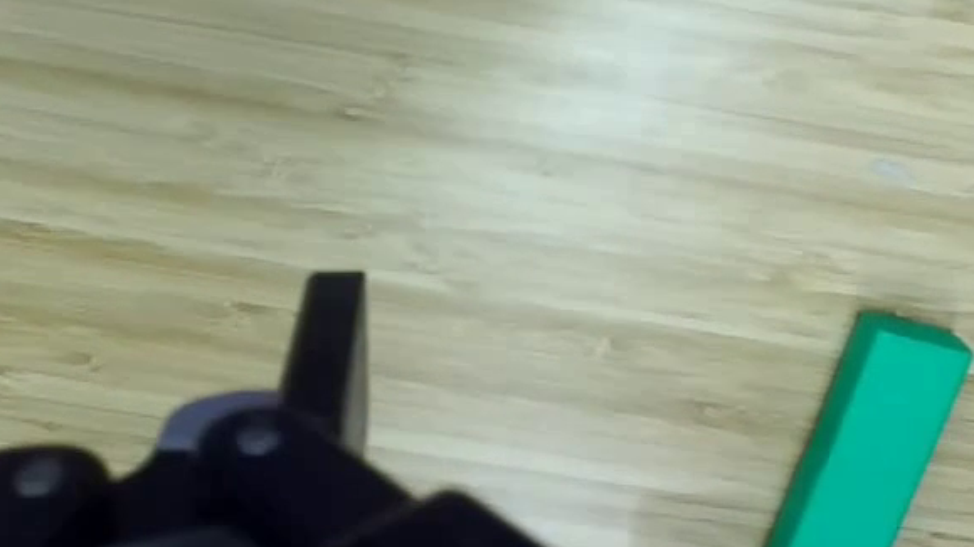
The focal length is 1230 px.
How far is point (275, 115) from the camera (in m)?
0.33
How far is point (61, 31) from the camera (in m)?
0.33
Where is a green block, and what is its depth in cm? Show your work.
Location: (902, 361)
Opposite edges: (809, 438), (918, 482)
Apparent size = sqrt((918 - 809)^2 + (482 - 438)^2) = 118 px
Real size: about 3.2 cm
Depth = focal length * real size / apparent size = 1230 * 3.2 / 118 = 33.4 cm
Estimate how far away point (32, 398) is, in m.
0.35
